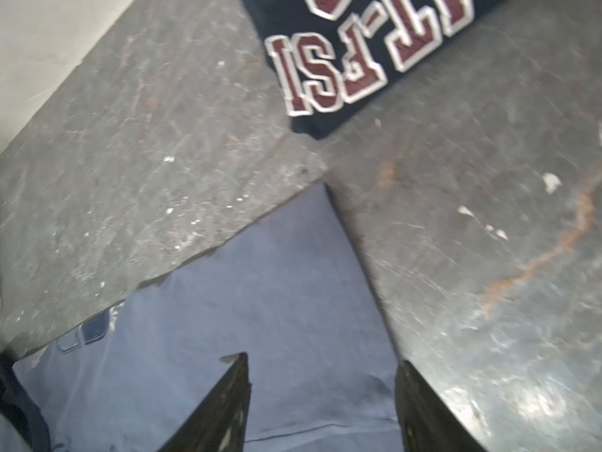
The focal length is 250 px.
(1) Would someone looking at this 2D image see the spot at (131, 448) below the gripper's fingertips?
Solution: Yes.
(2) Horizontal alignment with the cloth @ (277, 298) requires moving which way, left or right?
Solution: Left.
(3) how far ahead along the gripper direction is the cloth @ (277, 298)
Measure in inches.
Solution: Approx. 4.1 in.
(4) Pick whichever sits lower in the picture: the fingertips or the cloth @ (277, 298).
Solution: The fingertips.
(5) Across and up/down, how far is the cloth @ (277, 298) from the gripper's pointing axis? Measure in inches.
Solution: Left 1.5 in, then down 2.4 in.
